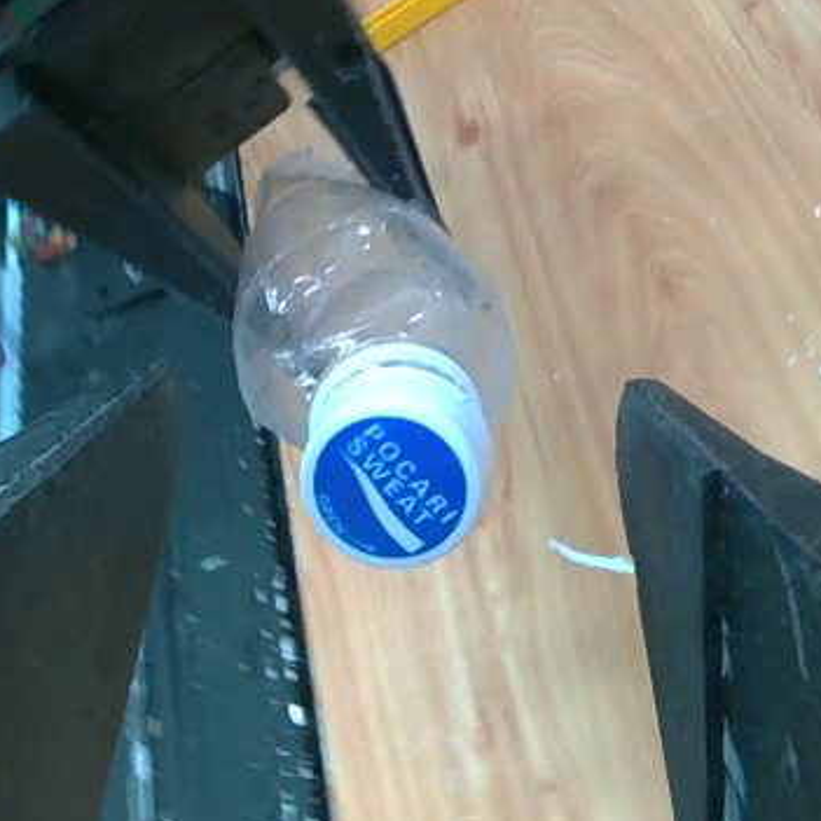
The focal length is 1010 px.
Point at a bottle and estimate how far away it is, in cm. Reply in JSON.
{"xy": [373, 330], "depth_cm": 19.2}
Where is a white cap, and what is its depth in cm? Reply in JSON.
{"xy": [398, 436], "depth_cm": 15.6}
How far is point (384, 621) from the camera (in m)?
0.366
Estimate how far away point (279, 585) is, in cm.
38.8
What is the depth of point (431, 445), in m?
0.156
